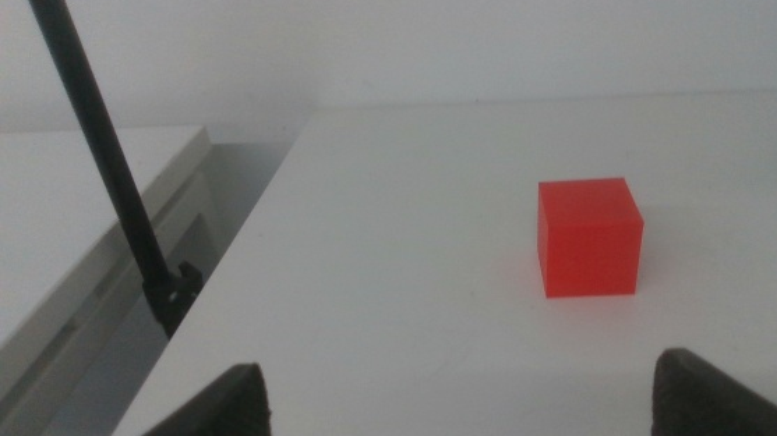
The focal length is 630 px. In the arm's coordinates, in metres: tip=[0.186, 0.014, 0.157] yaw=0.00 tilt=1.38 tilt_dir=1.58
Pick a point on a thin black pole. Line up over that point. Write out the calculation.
Thin black pole: pixel (103, 172)
Where the gripper would land: below the picture
Gap right in the picture ≈ -0.242 m
Gap up in the picture ≈ 0.310 m
Picture right, in the arm's axes = (cos(yaw), sin(yaw)) = (cos(0.00), sin(0.00)) = (1.000, 0.000)
Picture up, in the arm's axes = (-sin(yaw), cos(yaw)) = (0.000, 1.000)
Move = gap right × picture right + gap up × picture up = -0.242 × (1.000, 0.000) + 0.310 × (0.000, 1.000) = (-0.242, 0.310) m
Target = tip + move = (0.186, 0.014) + (-0.242, 0.310) = (-0.056, 0.324) m
Length of the move = √((-0.242)² + 0.310²) = 0.393 m
Already lined up (within 0.02 m)? 0.393 ≥ 0.02, so no
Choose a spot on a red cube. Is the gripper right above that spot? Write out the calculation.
Red cube: pixel (590, 237)
Where the gripper would land: below the picture
Gap right in the picture ≈ 0.067 m
Gap up in the picture ≈ 0.201 m
Picture right, in the arm's axes = (cos(yaw), sin(yaw)) = (cos(0.00), sin(0.00)) = (1.000, 0.000)
Picture up, in the arm's axes = (-sin(yaw), cos(yaw)) = (0.000, 1.000)
Move = gap right × picture right + gap up × picture up = 0.067 × (1.000, 0.000) + 0.201 × (0.000, 1.000) = (0.067, 0.201) m
Target = tip + move = (0.186, 0.014) + (0.067, 0.201) = (0.253, 0.215) m
Length of the move = √(0.067² + 0.201²) = 0.212 m
Lined up (within 0.02 m)? 0.212 ≥ 0.02, so no
